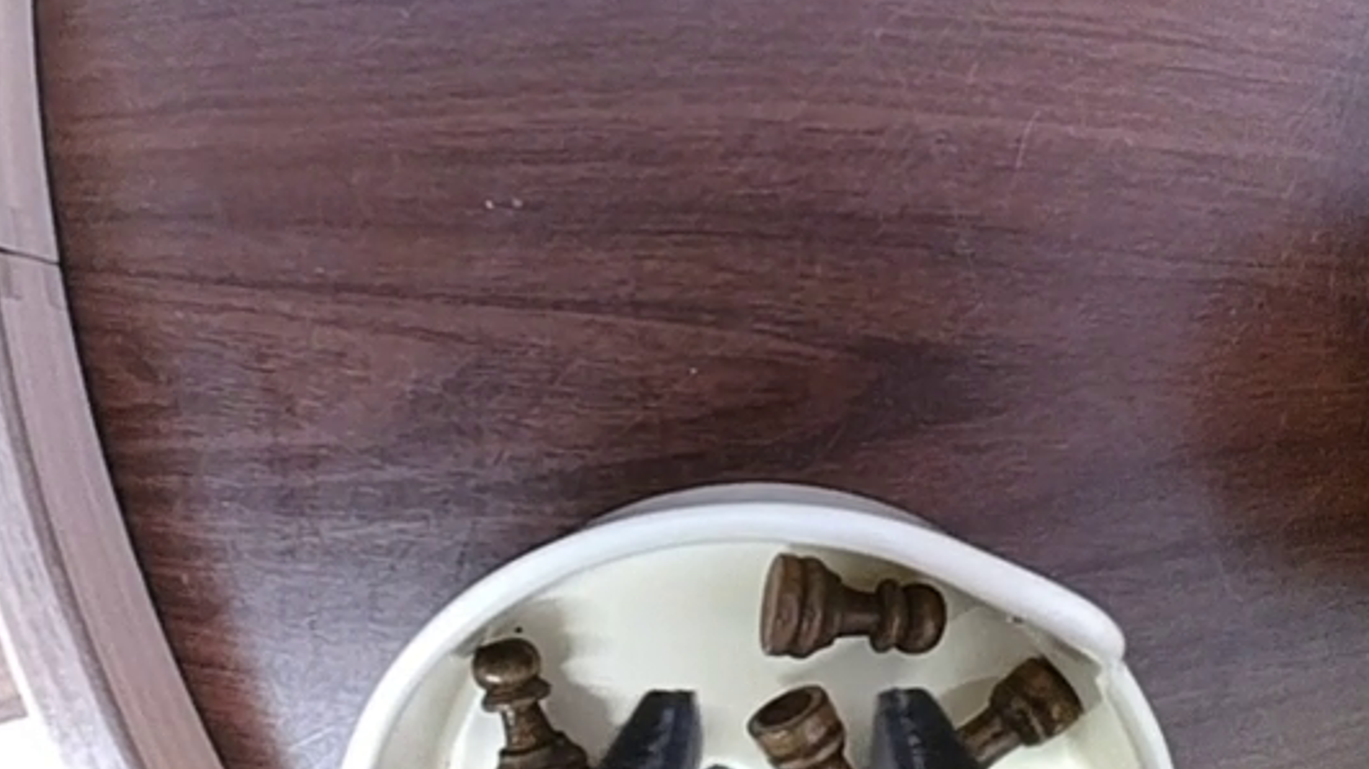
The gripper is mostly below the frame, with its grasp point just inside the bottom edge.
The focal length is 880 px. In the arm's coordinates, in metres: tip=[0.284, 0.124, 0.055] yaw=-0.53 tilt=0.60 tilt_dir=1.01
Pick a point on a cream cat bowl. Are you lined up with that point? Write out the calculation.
Cream cat bowl: pixel (636, 605)
Spot straight below the gripper: (783, 669)
Error right in the image ≈ -0.022 m
Error up in the image ≈ 0.009 m
Image right, in the arm's axes = (cos(yaw), sin(yaw)) = (cos(-0.53), sin(-0.53)) = (0.863, -0.506)
Image up, in the arm's axes = (-sin(yaw), cos(yaw)) = (0.506, 0.863)
Move = error right × image right + error up × image up = -0.022 × (0.863, -0.506) + 0.009 × (0.506, 0.863) = (-0.014, 0.019) m
New position = tip + move = (0.284, 0.124) + (-0.014, 0.019) = (0.270, 0.143) m
Distance to move = √((-0.014)² + 0.019²) = 0.024 m
Lined up (within 0.02 m)? 0.024 ≥ 0.02, so no
